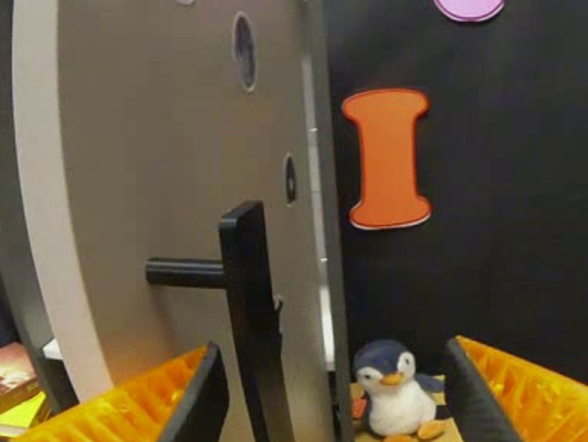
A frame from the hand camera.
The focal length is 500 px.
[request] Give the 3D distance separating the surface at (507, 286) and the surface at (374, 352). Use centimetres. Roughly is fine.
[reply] 43 centimetres
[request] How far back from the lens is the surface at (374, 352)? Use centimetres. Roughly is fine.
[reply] 74 centimetres
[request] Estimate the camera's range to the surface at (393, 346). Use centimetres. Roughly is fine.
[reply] 75 centimetres
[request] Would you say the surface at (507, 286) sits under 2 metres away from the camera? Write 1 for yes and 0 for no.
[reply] 1
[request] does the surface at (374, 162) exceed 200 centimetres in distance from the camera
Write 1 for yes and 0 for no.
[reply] 0
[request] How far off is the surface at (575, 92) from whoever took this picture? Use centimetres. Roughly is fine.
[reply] 89 centimetres
